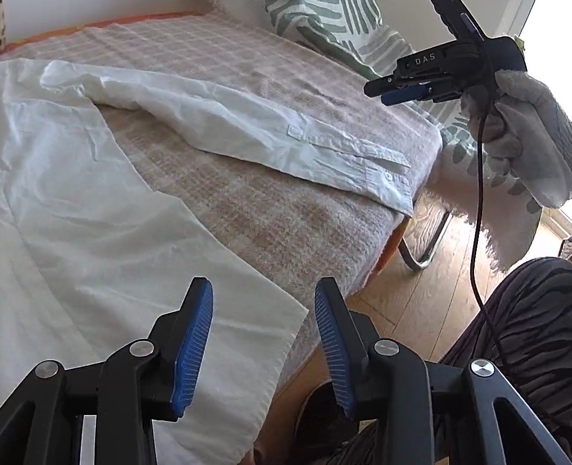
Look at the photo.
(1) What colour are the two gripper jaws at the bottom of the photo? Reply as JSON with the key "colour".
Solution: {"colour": "black"}
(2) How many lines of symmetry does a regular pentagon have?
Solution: Five
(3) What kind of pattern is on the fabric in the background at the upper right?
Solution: A leaf-like pattern
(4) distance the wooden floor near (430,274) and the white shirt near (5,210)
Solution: In the real scene, the wooden floor near (430,274) and the white shirt near (5,210) are separated by 857 millimeters, point to point.
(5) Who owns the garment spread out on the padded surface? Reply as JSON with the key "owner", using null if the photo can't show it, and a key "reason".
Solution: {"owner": null, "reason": "The photo cannot show who owns the garment."}
